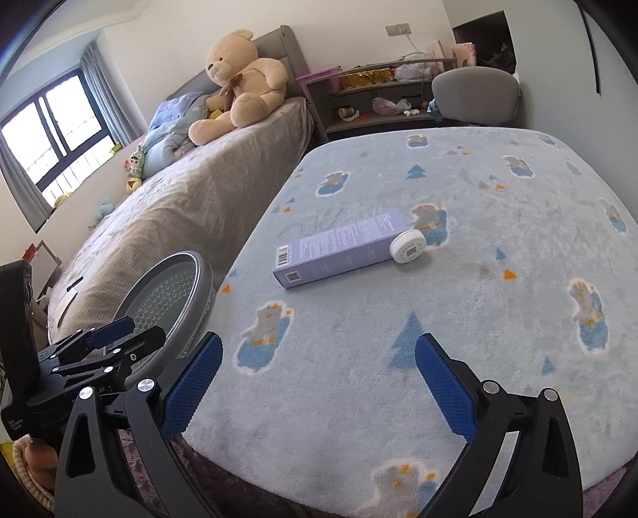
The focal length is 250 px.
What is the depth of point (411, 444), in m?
0.133
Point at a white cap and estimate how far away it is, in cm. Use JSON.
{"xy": [406, 247], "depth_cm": 22.7}
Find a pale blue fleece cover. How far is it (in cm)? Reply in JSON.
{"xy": [318, 407], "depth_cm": 17.8}
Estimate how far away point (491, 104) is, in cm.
56.6
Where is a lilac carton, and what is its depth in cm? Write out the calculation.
Pixel: (362, 243)
Edge pixels: (273, 271), (405, 230)
Size in pixels = sqrt((405 - 273)^2 + (271 - 230)^2) = 138 px
Actual size ≈ 14.6 cm
Distance from the camera = focal length * actual size / size in pixels = 250 * 14.6 / 138 = 26.4 cm
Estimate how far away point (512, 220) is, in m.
0.232
